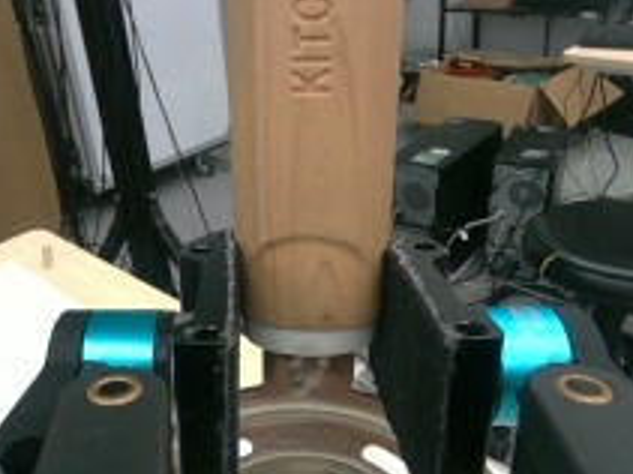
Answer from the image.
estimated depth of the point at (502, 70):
291.5 centimeters.
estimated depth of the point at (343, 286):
10.4 centimeters.
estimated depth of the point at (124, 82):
156.0 centimeters.
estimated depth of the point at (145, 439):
5.9 centimeters.
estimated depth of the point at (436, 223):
182.4 centimeters.
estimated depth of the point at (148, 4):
249.4 centimeters.
